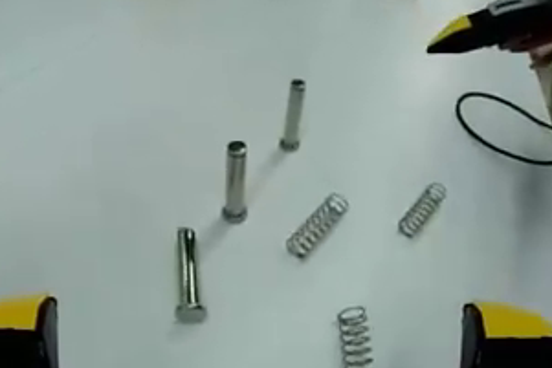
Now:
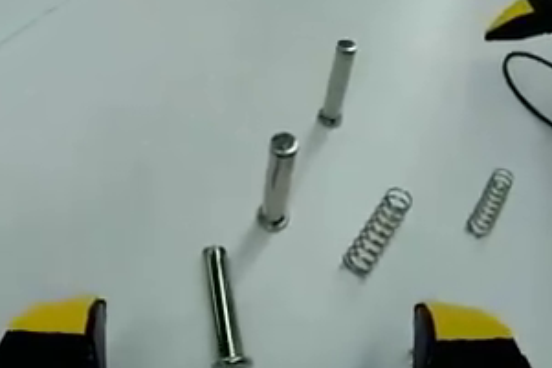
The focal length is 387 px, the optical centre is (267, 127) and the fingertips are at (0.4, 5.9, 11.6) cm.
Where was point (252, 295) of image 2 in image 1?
[212, 269]
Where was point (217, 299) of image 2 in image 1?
[186, 264]
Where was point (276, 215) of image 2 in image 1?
[236, 210]
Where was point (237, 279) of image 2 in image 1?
[202, 254]
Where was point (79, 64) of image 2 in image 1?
[88, 98]
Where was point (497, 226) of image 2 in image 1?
[427, 228]
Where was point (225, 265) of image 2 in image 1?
[193, 242]
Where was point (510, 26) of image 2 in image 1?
[450, 40]
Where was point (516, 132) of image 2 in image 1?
[457, 155]
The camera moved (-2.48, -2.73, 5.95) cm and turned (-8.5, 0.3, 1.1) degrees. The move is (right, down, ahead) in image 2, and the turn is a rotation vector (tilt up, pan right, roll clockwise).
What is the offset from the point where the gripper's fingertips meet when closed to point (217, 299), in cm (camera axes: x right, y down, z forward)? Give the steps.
Match in image 1: (186, 264)
Lens distortion: large, but it has little effect on this depth
Without the rotation = (186, 264) rotated by (8.5, -0.3, -1.1) degrees = (189, 204)
Disparity in y = 204 − 299 = -95 px
Pixels from centre = 204 − 127 = 77 px
Depth = (focal length × move down − pixels from centre × move ahead) ÷ disparity = (387 × (-2.73) − 77 × 5.95) ÷ (-95) = (-1056.51 − 458.15) ÷ (-95) = -1514.66 ÷ (-95) = 15.9 cm
Right of the camera ≈ -2.2 cm
Down from the camera ≈ 7.7 cm
From the fingertips = (right, down, depth) − fingertips = (-2.2, 7.7, 15.9) − (0.4, 5.9, 11.6) = (-2.6, 1.8, 4.3) cm
Between the fingers? no
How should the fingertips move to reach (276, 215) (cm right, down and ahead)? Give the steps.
Match in image 1: (236, 210)
Lens distortion: small
Without the rotation = (236, 210) rotated by (8.5, -0.3, -1.1) degrees = (236, 152)
Disparity in y = 152 − 215 = -63 px
Pixels from centre = 152 − 127 = 25 px
Depth = (focal length × move down − pixels from centre × move ahead) ÷ disparity = (387 × (-2.73) − 25 × 5.95) ÷ (-63) = (-1056.51 − 148.75) ÷ (-63) = -1205.26 ÷ (-63) = 19.1 cm
Right of the camera = (x − centre x) × depth ÷ focal length = (276 − 267) × 19.1 ÷ 387 = 0.4 cm
Down from the camera = (y − centre y) × depth ÷ focal length = (215 − 127) × 19.1 ÷ 387 = 4.3 cm
From the fingertips = (right, down, depth) − fingertips = (0.4, 4.3, 19.1) − (0.4, 5.9, 11.6) = (0.0, -1.6, 7.5) cm
Between the fingers? no
